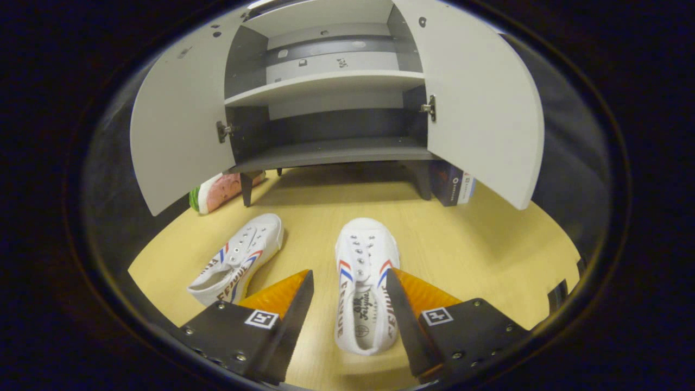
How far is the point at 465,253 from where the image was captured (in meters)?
0.225

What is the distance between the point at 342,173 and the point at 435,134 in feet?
1.127

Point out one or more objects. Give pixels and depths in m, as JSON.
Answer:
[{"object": "open shoe cabinet", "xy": [332, 81], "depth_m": 0.290}, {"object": "desk", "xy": [477, 244], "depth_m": 0.235}]

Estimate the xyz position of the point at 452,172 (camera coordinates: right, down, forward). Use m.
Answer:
(0.218, -0.063, 0.315)

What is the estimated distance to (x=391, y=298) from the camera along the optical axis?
0.378 ft

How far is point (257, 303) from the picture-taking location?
8.1 centimetres

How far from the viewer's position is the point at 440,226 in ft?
0.971

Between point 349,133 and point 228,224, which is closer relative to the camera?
point 228,224

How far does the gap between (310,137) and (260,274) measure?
0.504 metres

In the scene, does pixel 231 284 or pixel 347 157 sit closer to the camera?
pixel 231 284

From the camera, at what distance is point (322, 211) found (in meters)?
0.375

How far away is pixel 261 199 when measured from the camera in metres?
0.452

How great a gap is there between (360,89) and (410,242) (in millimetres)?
474

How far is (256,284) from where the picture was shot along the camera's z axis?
0.663 feet

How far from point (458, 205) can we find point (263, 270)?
428 mm

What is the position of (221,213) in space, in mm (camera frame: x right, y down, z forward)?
(-361, 46, 399)

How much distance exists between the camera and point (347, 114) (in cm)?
51.2
